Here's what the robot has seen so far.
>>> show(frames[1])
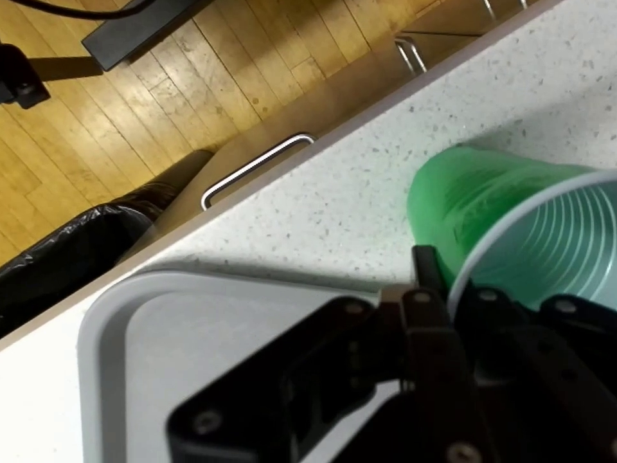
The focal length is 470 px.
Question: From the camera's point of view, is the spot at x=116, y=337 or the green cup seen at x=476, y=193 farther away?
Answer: the spot at x=116, y=337

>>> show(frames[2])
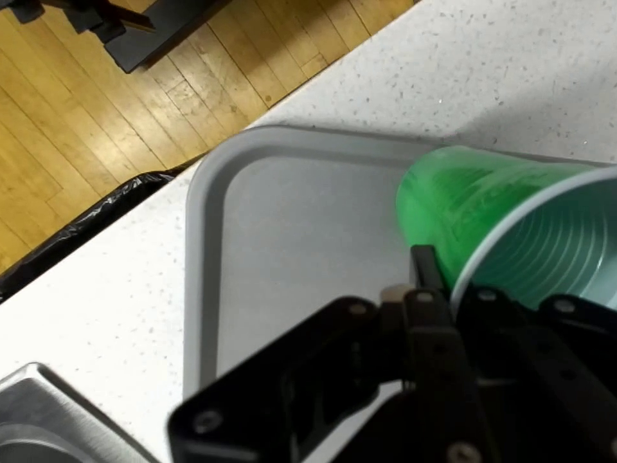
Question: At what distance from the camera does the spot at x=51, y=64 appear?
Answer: 43.3 in

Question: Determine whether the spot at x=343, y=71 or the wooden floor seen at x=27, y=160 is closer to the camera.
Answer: the spot at x=343, y=71

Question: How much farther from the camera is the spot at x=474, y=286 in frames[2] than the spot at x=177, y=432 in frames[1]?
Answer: 1.9 in

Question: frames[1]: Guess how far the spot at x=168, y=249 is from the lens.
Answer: 10.2 in

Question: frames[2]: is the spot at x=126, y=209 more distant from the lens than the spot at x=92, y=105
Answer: no

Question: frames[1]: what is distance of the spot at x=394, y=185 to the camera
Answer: 9.5 in

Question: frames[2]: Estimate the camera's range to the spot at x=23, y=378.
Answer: 13.7 in

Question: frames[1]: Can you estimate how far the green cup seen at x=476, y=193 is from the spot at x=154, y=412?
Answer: 9.7 in

